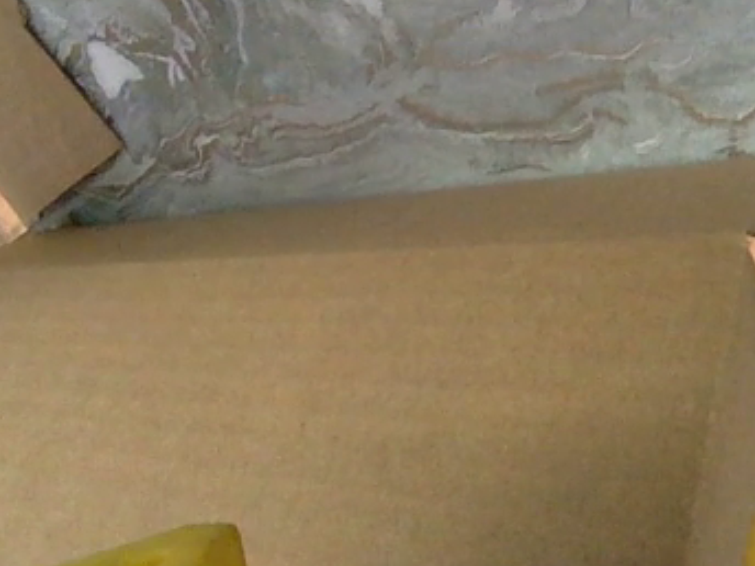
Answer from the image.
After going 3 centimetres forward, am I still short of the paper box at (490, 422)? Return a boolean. true
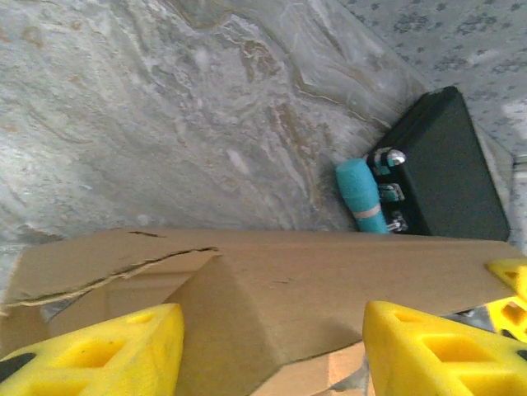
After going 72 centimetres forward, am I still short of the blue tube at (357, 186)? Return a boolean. false
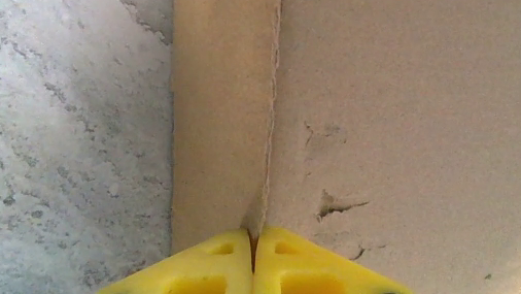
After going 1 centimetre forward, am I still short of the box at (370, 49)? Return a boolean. true
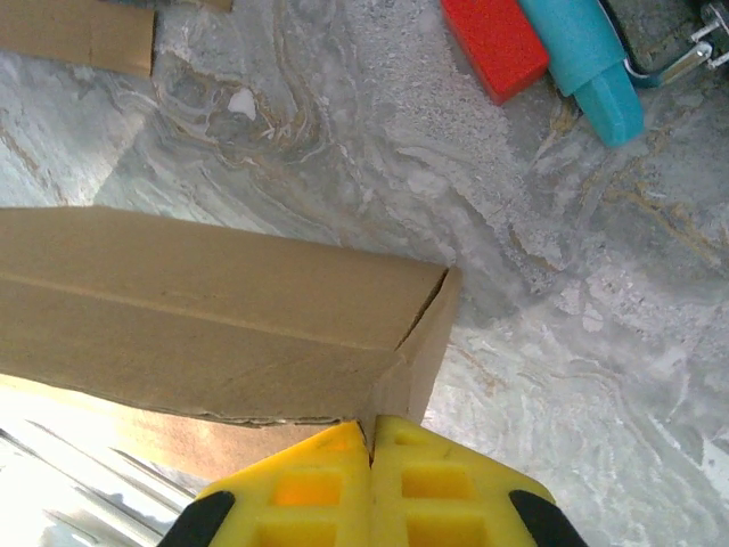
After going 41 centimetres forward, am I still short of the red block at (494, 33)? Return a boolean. false
